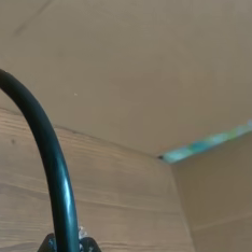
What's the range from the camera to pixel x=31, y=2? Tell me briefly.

About 46.6 centimetres.

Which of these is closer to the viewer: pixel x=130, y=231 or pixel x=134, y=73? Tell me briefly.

pixel x=134, y=73

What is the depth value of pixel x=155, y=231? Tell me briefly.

Pixel x=155, y=231 sits about 92.0 centimetres away.

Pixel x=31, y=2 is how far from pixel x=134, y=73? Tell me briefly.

roughly 26.0 centimetres

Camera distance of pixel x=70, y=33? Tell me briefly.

It's roughly 53.7 centimetres from the lens.

